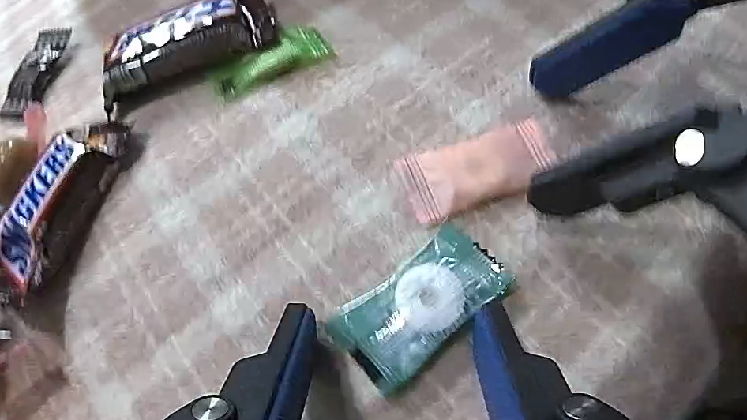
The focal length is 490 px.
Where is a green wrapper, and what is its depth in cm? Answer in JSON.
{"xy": [300, 46], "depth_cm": 17.6}
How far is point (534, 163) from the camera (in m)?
0.147
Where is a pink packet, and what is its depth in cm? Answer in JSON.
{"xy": [444, 181], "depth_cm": 14.5}
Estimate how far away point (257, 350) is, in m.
0.123
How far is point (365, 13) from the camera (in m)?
0.191
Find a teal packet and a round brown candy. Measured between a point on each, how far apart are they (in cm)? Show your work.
Teal packet: pixel (392, 328), depth ≈ 12.3 cm
Round brown candy: pixel (10, 160), depth ≈ 14.4 cm
Difference across the image ≈ 15.5 cm
Depth difference = 14.4 - 12.3 = 2.1 cm
Distance = √(difference across the image² + depth difference²) = √(15.5² + 2.1²) = 15.6 cm
